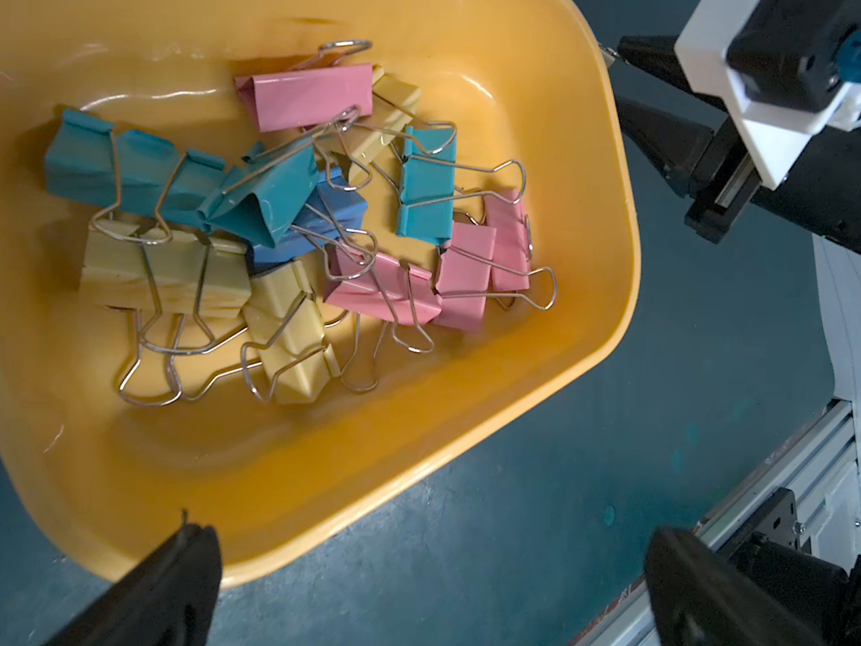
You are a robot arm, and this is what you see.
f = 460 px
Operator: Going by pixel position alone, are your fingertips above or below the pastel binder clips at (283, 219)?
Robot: below
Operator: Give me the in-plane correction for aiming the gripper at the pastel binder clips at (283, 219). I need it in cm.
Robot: left 5.3cm and up 3.9cm
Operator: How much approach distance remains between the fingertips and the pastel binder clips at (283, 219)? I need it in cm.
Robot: 9.1cm
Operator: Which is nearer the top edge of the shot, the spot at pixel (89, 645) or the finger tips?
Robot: the finger tips
